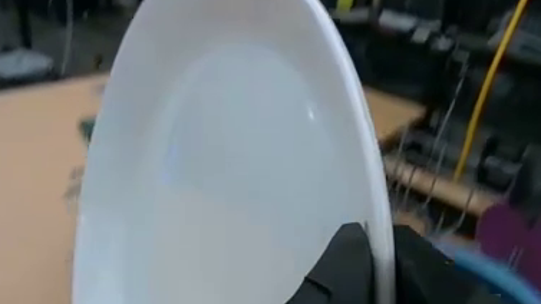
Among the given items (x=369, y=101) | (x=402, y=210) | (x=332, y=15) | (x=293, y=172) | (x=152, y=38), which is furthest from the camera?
(x=332, y=15)

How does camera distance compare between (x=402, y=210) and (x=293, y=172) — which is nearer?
(x=293, y=172)

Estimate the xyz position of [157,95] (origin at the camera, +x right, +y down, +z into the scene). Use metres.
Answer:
(-0.052, -0.026, 0.225)

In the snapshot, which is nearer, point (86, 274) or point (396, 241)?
point (396, 241)

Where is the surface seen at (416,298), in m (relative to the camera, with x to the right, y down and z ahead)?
(0.023, 0.023, 0.070)

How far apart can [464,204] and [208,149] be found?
0.77 meters

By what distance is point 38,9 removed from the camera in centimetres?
365.2

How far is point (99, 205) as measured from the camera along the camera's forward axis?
23.7 cm

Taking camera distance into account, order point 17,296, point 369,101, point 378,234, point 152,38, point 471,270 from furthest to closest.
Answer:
point 369,101, point 17,296, point 471,270, point 152,38, point 378,234

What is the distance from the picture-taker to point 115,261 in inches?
9.09

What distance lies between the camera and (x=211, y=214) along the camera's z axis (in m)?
0.19

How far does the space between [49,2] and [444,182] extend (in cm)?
355.7

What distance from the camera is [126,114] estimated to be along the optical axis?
0.765 feet

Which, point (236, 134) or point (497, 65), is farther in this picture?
point (497, 65)

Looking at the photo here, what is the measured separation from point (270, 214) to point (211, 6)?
8.5 cm

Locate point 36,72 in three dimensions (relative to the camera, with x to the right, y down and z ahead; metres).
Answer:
(-1.348, -0.460, 2.869)

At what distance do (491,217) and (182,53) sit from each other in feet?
1.58

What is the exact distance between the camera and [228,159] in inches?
7.39

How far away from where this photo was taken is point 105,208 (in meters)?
0.24

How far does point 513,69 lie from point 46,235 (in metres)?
0.97

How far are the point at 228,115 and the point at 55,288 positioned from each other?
20.10 inches

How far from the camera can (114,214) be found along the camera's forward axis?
237 mm

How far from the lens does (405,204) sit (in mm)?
850
